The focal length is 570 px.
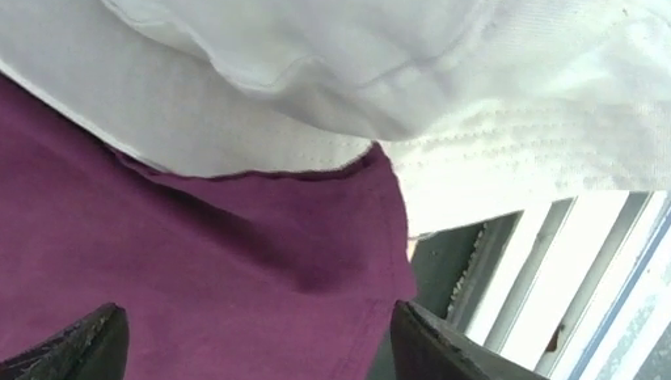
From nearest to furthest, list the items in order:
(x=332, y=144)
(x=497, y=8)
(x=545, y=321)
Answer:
1. (x=497, y=8)
2. (x=332, y=144)
3. (x=545, y=321)

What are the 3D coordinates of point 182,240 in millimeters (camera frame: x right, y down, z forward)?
(-60, 20, 215)

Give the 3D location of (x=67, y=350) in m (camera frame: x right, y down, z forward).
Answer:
(-0.050, 0.030, 0.099)

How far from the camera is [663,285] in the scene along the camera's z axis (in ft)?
0.849

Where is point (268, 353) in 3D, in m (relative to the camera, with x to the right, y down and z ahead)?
(-0.030, 0.071, 0.242)

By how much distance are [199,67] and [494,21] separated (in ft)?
0.339

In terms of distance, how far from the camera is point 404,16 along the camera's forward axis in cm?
12.6

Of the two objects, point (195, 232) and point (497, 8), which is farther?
point (195, 232)

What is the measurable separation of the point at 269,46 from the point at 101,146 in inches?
2.81

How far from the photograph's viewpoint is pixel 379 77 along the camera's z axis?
0.481 feet

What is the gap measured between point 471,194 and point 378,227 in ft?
0.138

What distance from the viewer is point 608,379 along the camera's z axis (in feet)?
0.907

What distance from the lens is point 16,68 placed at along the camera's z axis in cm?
16.9

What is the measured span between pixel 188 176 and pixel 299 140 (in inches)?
1.61

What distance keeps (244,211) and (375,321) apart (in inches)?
3.21

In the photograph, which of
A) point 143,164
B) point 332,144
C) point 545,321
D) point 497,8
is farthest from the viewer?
point 545,321

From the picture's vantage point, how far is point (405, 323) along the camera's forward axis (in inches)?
5.40

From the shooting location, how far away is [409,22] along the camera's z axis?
0.127 m

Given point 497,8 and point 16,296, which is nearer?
point 497,8

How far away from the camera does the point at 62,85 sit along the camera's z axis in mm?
174

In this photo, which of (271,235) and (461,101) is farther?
(271,235)

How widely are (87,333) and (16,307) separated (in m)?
0.130

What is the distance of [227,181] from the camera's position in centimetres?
19.2
